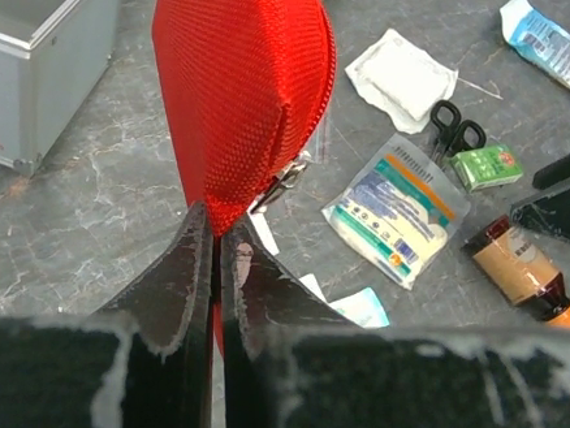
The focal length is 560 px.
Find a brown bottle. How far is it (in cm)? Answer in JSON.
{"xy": [506, 254], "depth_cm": 44.5}
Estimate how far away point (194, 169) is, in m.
0.13
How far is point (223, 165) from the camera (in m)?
0.11
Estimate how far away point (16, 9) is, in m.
0.51
